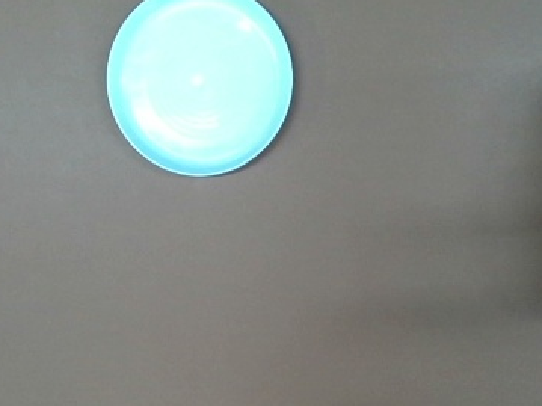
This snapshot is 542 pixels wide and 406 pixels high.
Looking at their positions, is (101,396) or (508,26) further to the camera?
(101,396)

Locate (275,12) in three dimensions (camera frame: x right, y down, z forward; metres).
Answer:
(0.004, -0.186, 0.601)

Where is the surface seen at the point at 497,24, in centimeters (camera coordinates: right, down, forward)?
(21.9, -17.1, 59.3)

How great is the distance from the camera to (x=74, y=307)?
0.627m

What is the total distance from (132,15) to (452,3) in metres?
0.311

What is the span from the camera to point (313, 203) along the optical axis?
0.610 metres

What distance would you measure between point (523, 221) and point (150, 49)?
0.415 meters

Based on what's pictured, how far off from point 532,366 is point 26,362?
21.77 inches

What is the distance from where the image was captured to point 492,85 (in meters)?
0.597

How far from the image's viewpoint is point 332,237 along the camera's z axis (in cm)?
61.2

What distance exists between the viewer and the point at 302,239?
613 millimetres

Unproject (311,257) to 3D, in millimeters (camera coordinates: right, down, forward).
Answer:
(42, 58, 614)

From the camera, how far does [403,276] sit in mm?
612

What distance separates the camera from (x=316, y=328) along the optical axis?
0.618 meters

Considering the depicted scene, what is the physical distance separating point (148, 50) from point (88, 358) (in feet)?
1.099

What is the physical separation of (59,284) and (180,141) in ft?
0.675

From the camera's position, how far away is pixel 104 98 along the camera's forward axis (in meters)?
0.612

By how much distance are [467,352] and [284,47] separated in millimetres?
366

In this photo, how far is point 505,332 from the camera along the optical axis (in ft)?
2.005
